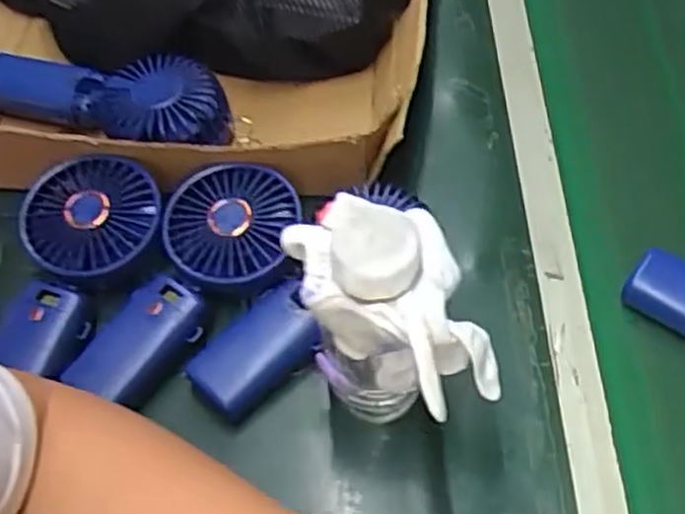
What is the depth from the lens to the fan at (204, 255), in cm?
49.1
